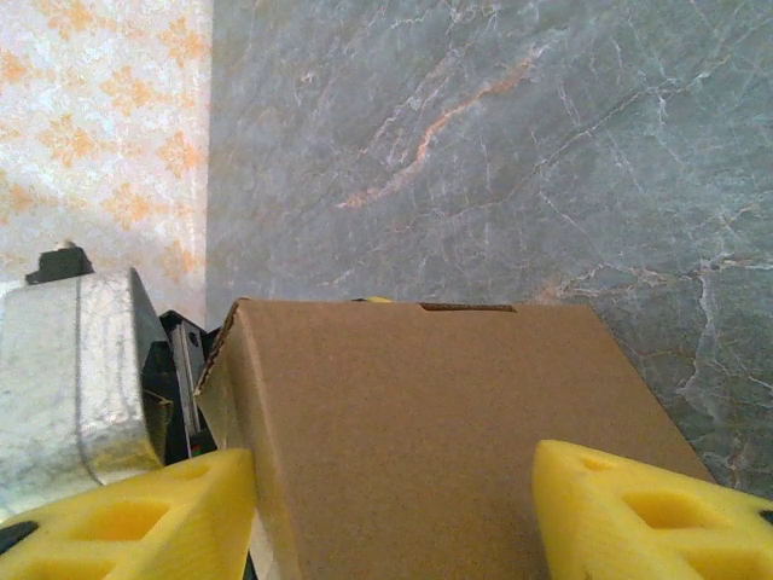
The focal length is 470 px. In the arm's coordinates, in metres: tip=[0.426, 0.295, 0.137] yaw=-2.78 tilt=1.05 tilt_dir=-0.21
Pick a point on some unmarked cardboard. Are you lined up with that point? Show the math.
Unmarked cardboard: at (393, 422)
Spot straight below the gripper: (393, 463)
Offset right in the image ≈ -0.005 m
Offset up in the image ≈ 0.007 m
Image right, in the arm's axes = (cos(yaw), sin(yaw)) = (cos(-2.78), sin(-2.78)) = (-0.935, -0.354)
Image up, in the arm's axes = (-sin(yaw), cos(yaw)) = (0.354, -0.935)
Move = offset right × image right + offset up × image up = -0.005 × (-0.935, -0.354) + 0.007 × (0.354, -0.935) = (0.007, -0.005) m
Goal = tip + move = (0.426, 0.295) + (0.007, -0.005) = (0.433, 0.290) m
Distance to move = √(0.007² + (-0.005)²) = 0.009 m
Lined up (within 0.02 m)? 0.009 < 0.02, so yes
